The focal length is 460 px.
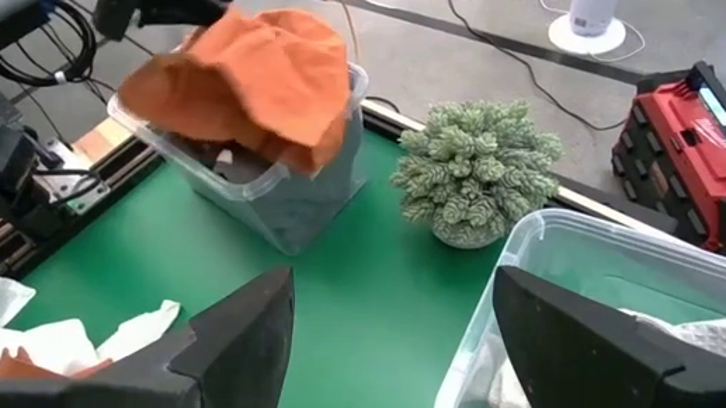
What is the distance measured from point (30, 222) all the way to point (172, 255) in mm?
182

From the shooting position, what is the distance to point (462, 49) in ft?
6.70

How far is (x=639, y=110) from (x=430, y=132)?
1099 mm

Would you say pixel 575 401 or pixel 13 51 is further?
pixel 13 51

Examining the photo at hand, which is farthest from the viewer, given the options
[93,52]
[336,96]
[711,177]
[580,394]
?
[93,52]

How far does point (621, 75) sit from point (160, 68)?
1.84 metres

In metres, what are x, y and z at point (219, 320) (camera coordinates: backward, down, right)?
(-0.074, 0.019, -0.024)

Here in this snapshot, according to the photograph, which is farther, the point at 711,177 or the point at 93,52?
the point at 93,52

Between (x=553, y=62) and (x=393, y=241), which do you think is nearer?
(x=393, y=241)

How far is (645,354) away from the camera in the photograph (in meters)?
0.07

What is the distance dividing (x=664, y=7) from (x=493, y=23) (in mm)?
719

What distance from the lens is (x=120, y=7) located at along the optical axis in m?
0.30

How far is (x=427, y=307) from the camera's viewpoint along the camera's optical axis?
0.46m

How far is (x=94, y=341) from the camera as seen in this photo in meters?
0.49

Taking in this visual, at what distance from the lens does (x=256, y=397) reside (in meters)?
0.08

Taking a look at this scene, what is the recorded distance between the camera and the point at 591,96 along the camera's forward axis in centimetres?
173.8

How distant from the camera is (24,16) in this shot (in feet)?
2.45

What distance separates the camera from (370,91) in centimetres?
197.9

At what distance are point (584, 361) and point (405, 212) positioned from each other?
0.36 meters

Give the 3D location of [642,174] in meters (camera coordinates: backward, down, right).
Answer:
(-1.268, -0.082, 0.778)

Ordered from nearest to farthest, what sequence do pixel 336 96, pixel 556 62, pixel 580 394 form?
pixel 580 394 < pixel 336 96 < pixel 556 62

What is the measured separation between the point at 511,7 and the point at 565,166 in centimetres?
101.0

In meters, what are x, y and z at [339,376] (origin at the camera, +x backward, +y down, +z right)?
(-0.428, 0.163, -0.022)
